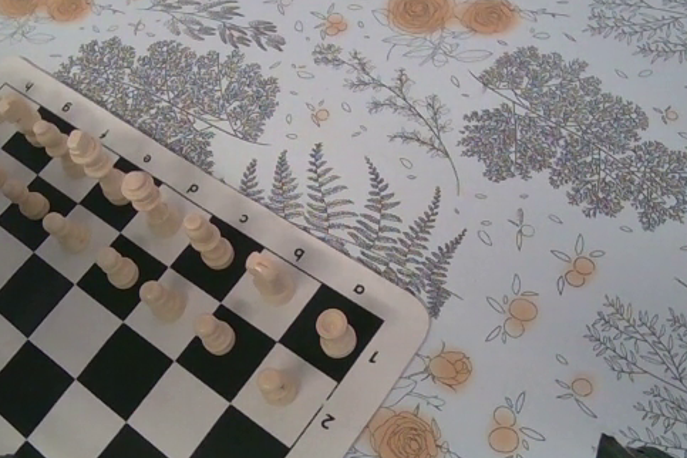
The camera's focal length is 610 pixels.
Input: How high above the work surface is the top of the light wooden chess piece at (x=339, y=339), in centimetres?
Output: It reaches 3.0 centimeters.
